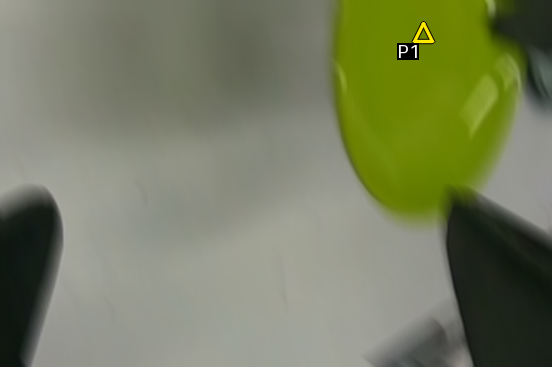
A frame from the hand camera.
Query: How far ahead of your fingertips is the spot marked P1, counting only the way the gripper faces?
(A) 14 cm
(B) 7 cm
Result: A
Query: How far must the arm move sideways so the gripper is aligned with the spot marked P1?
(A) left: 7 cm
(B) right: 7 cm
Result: B
